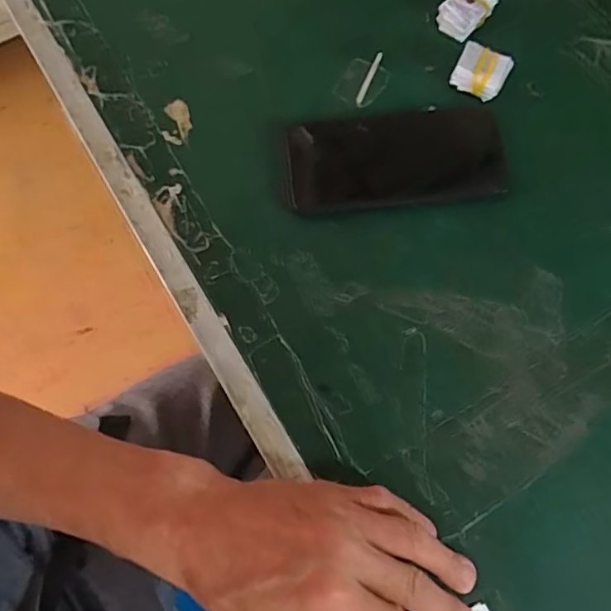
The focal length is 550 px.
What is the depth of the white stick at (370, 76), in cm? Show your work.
Endpoints: (380, 51), (357, 106)
Real span ~ 4.7 cm
Span in the image = sqrt((380 - 357)**2 + (106 - 51)**2) = 60 px
Depth = focal length * real span / span in the image = 550 * 4.7 / 60 = 43.1 cm
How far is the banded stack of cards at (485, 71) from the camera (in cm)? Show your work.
Endpoints: (490, 49), (468, 93)
Real span ~ 3.9 cm
Span in the image = sqrt((490 - 468)**2 + (93 - 49)**2) = 49 px
Depth = focal length * real span / span in the image = 550 * 3.9 / 49 = 43.8 cm
